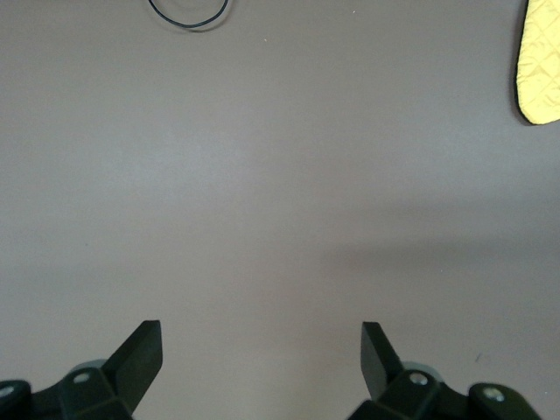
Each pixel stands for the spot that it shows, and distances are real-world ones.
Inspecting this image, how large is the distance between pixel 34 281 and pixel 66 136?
28.1 cm

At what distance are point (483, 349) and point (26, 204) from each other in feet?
2.896

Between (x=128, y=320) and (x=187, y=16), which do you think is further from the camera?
(x=128, y=320)

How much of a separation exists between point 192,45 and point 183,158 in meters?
0.197

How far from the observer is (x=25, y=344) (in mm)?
650

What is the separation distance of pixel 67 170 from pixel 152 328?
1.948 feet

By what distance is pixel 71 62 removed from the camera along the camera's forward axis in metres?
0.596

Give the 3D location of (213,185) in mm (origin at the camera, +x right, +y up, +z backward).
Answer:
(-123, 51, -605)

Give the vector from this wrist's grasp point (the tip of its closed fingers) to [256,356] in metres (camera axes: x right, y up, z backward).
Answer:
(-0.038, -0.205, -0.468)

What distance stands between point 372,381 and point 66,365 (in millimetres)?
730

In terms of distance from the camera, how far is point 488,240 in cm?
59.5

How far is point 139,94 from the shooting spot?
0.597 metres

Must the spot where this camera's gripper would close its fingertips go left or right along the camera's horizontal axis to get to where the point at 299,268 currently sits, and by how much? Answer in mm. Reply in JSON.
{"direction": "right", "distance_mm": 41}

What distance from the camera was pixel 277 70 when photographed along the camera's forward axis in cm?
58.3

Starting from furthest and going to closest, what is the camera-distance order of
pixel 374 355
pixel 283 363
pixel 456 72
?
pixel 283 363 → pixel 456 72 → pixel 374 355

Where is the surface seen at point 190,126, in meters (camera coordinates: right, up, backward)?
(-0.163, 0.154, -0.598)

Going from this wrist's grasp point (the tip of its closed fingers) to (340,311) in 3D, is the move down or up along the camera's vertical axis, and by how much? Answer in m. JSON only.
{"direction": "down", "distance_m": 0.115}

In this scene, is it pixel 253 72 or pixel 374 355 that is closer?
pixel 374 355

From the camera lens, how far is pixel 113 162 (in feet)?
2.001

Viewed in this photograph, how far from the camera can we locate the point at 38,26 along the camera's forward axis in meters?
0.593

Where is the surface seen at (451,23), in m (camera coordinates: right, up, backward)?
(0.284, 0.320, -0.564)

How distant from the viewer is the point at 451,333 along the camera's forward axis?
614 millimetres

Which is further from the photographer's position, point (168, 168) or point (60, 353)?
point (60, 353)

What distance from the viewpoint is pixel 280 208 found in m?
0.603

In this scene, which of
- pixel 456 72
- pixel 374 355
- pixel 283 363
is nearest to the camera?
pixel 374 355

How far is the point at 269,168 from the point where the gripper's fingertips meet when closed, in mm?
457

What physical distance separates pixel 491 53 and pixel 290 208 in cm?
42.8
